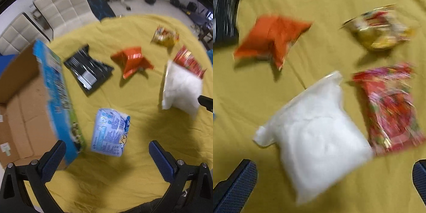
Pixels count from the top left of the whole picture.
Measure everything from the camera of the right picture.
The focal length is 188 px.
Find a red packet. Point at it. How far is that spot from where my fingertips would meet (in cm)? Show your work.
Where the fingertips would meet: pixel (336, 159), depth ≈ 12.9 cm
Red packet: pixel (388, 108), depth ≈ 24.4 cm
Forward = object depth - fingertip depth = 24.4 - 12.9 = 11.5 cm
Right of the fingertips ≈ 7.1 cm
Down from the fingertips ≈ -3.6 cm
Total distance = √(forward² + right² + down²) = √(11.5² + 7.1² + (-3.6)²) = 14.0 cm
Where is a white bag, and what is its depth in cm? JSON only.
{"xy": [318, 132], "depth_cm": 19.6}
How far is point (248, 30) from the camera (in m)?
0.25
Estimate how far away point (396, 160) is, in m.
0.24
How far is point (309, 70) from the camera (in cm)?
24.8
